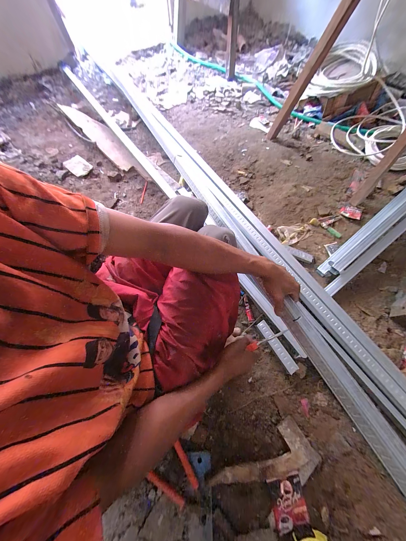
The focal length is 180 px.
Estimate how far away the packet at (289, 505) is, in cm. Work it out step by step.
Opposite edges: (290, 475), (305, 536)
Real size: about 16.3 cm
Apparent size = sqrt((305 - 290)^2 + (536 - 475)^2) = 63 px
Distance = focal length * real size / apparent size = 180 * 16.3 / 63 = 46.6 cm
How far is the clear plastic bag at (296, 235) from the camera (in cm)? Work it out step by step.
Opposite edges: (276, 231), (312, 227)
Real size: about 16.9 cm
Apparent size = sqrt((312 - 276)^2 + (231 - 227)^2) = 36 px
Distance = focal length * real size / apparent size = 180 * 16.9 / 36 = 84.5 cm
